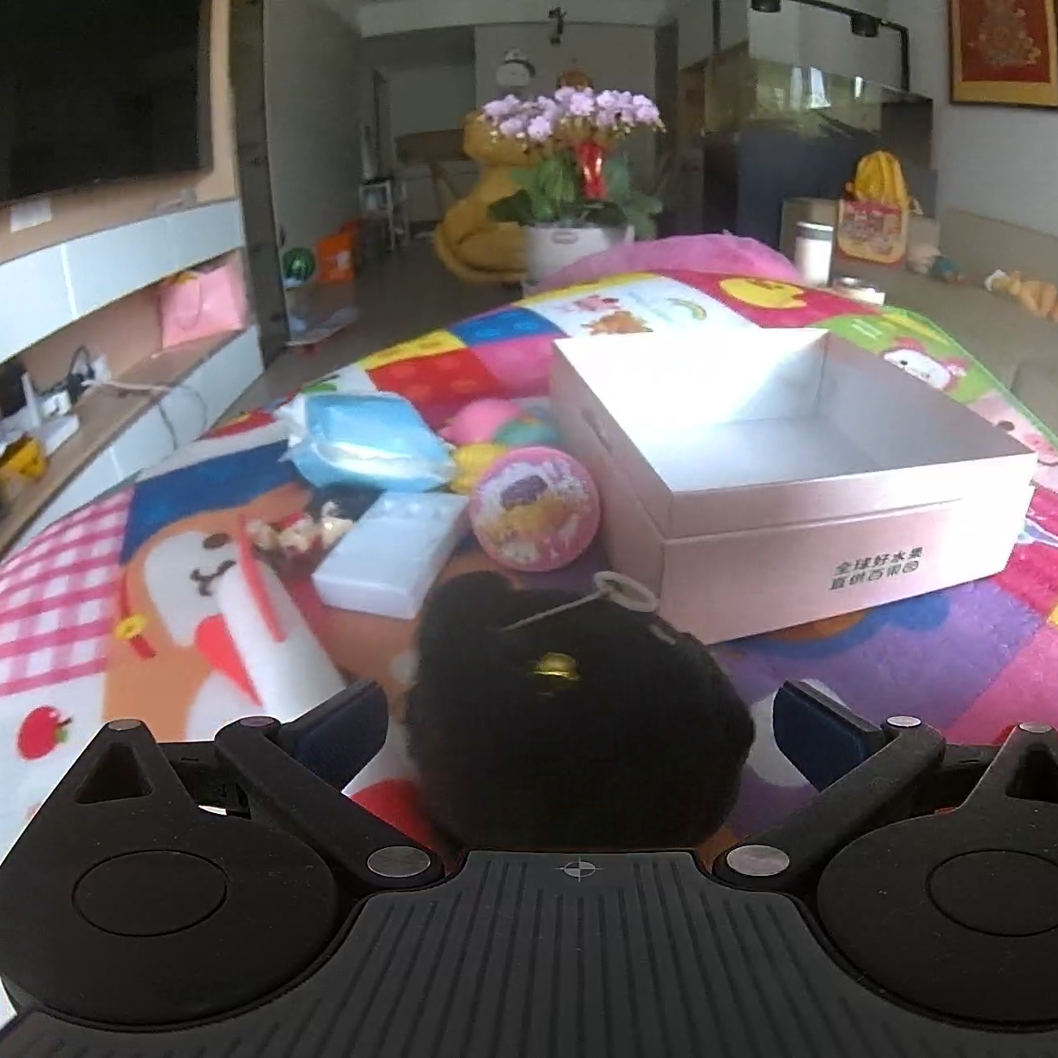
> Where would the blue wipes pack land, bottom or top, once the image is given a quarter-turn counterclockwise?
bottom
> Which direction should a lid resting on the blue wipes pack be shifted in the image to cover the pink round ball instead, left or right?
right
